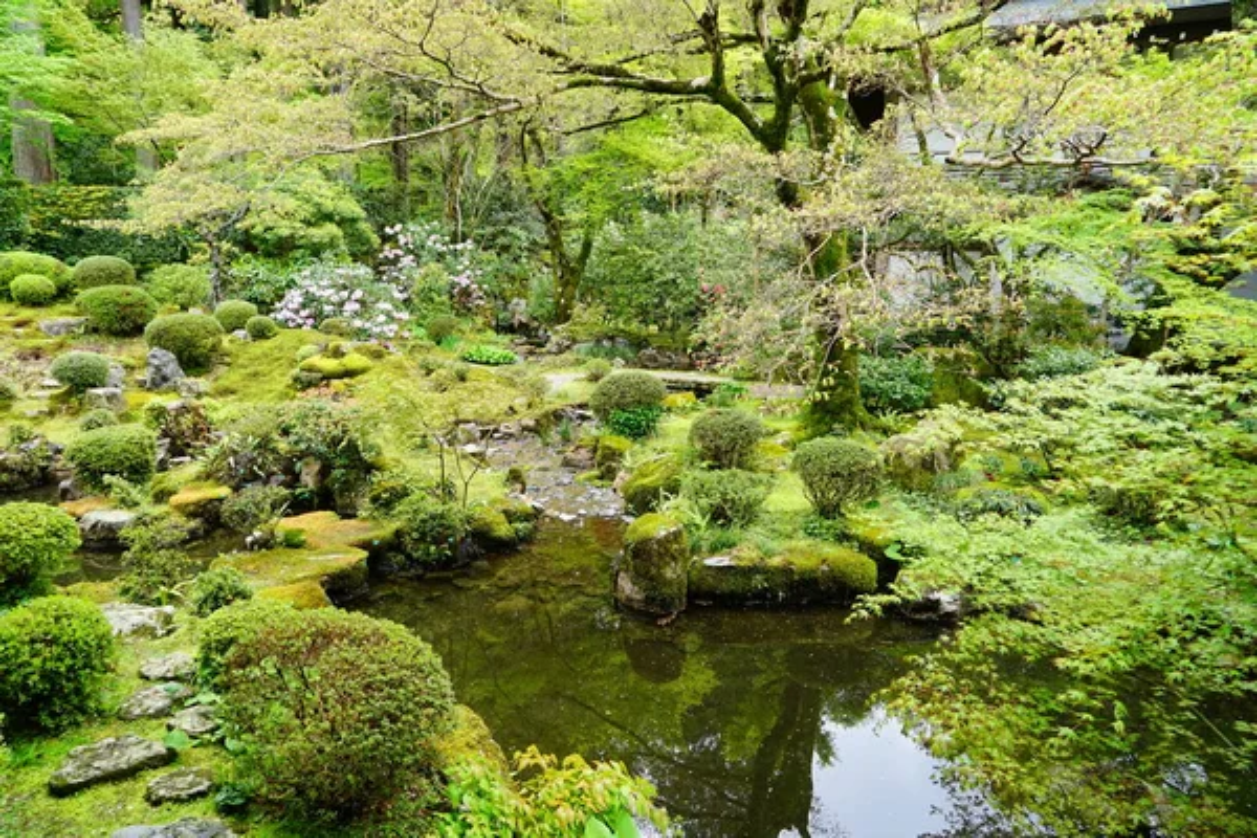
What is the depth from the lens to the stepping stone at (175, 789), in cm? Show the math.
Edges: (144, 794), (214, 780)
True span across the view ≈ 33.0 cm
Span in pixels = √((214 - 144)² + (794 - 780)²) = 71 px
Focal length ≈ 710 px
Depth = focal length × true span / span in pixels = 710 × 33.0 / 71 = 330.0 cm
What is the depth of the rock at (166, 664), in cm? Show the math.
Edges: (139, 667), (196, 665)
True span across the view ≈ 34.1 cm
Span in pixels = √((196 - 139)² + (667 - 665)²) = 57 px
Depth = focal length × true span / span in pixels = 710 × 34.1 / 57 = 424.8 cm
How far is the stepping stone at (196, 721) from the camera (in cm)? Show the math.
Edges: (169, 729), (217, 716)
True span across the view ≈ 26.7 cm
Span in pixels = √((217 - 169)² + (729 - 716)²) = 50 px
Depth = focal length × true span / span in pixels = 710 × 26.7 / 50 = 379.1 cm
